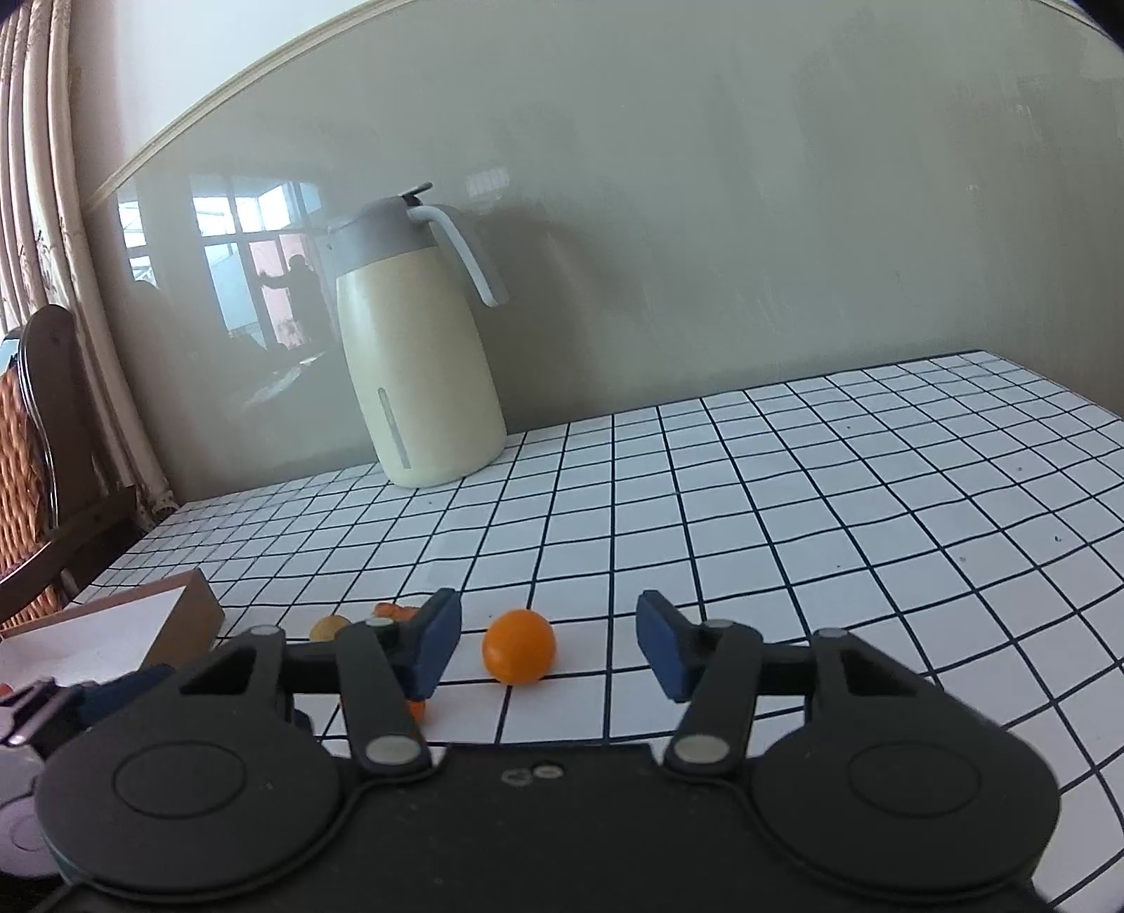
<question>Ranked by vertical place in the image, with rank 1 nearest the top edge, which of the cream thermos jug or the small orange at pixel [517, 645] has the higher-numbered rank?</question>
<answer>The small orange.</answer>
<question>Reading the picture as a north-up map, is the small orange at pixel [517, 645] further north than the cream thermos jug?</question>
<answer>No.</answer>
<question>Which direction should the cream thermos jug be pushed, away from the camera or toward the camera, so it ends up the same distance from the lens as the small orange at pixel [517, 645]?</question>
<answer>Toward the camera.</answer>
